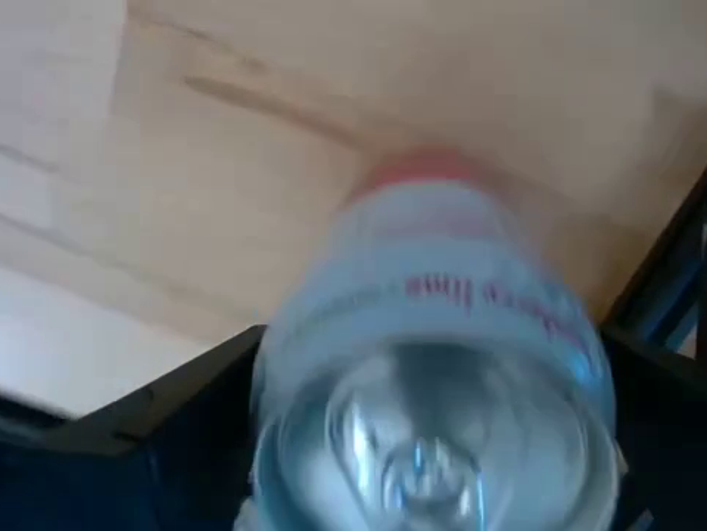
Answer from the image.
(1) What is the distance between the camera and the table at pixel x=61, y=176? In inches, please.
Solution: 8.4
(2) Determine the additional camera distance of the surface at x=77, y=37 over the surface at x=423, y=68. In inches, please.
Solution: 1.0
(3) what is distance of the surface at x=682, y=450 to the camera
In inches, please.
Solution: 3.0
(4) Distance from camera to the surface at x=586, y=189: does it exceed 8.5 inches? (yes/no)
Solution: No
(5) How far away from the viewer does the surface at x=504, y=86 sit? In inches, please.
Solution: 6.2
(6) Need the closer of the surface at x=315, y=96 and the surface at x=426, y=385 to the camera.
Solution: surface at x=426, y=385
